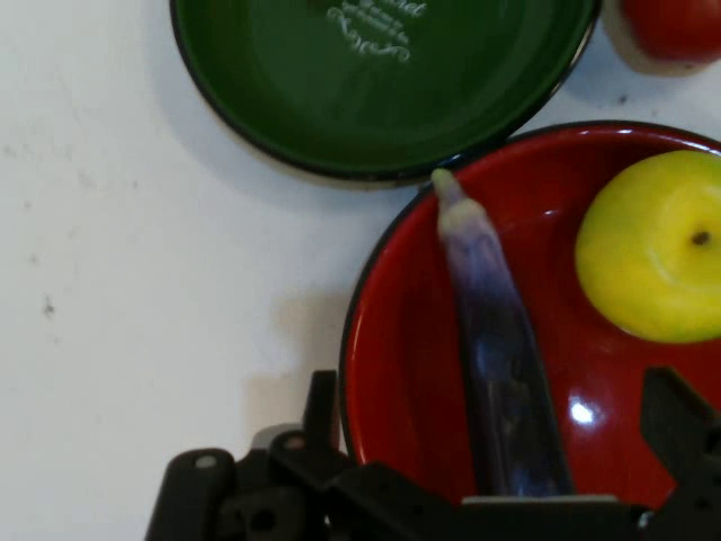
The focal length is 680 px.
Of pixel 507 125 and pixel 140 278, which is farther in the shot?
pixel 140 278

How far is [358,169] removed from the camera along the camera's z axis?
1.114ft

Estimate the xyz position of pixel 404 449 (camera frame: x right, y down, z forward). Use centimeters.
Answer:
(2.2, 8.9, 33.7)

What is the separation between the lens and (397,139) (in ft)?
1.197

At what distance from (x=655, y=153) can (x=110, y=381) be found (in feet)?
0.983

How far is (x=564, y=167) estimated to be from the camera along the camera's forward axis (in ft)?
1.094

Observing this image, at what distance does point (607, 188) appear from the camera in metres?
0.308

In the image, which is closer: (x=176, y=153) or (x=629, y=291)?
(x=629, y=291)

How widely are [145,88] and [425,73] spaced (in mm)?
160

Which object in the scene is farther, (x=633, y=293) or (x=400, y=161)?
(x=400, y=161)

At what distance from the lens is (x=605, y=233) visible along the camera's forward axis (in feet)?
0.975

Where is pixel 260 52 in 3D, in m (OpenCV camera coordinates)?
(-0.056, -0.122, 0.384)

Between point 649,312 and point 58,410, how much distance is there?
303mm

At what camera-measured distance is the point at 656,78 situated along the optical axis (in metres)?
0.361

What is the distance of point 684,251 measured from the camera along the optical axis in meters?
0.285

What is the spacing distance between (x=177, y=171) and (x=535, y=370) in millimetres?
222

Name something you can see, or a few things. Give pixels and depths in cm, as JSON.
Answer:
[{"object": "eggplant", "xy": [496, 339], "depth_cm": 30.5}, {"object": "red plate", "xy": [394, 373], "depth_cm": 34.0}, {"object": "apple", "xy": [653, 259], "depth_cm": 28.5}]

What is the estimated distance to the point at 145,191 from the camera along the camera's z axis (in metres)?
0.386
